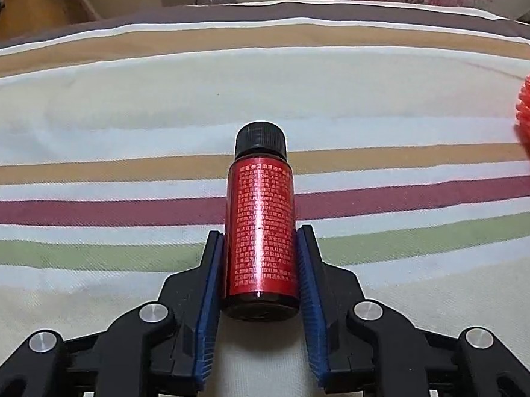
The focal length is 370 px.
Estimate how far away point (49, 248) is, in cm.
12.4
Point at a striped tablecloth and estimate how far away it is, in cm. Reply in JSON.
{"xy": [43, 168], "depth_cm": 14.9}
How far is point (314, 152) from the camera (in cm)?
15.6
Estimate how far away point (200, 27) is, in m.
0.217
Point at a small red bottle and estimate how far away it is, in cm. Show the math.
Location: (259, 228)
Edge pixels: (225, 221), (295, 221)
Apparent size = 295 - 225 = 70 px
Real size: about 2.2 cm
Depth = focal length * real size / apparent size = 370 * 2.2 / 70 = 11.6 cm
